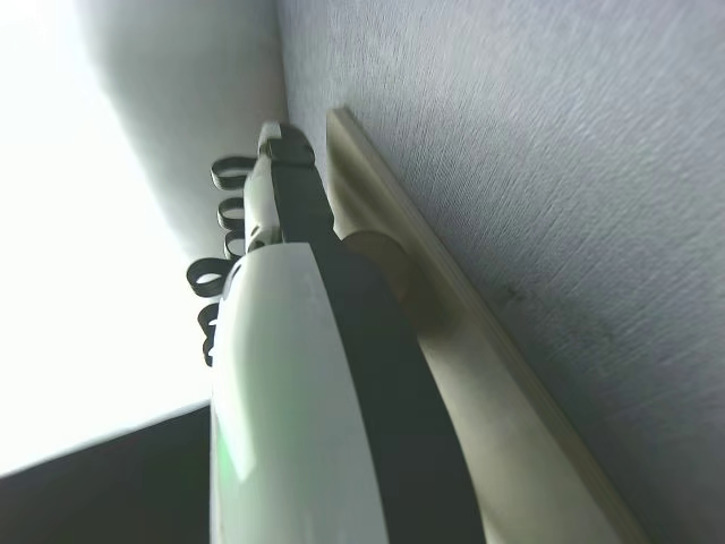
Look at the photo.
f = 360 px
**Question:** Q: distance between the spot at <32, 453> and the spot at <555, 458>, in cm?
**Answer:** 66.1

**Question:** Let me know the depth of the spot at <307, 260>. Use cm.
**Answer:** 7.6

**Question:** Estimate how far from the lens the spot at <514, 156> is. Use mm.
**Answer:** 78

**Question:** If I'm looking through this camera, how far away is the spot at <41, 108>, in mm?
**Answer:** 190

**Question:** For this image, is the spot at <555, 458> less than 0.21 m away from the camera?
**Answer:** yes

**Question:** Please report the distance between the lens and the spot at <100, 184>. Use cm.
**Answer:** 23.4

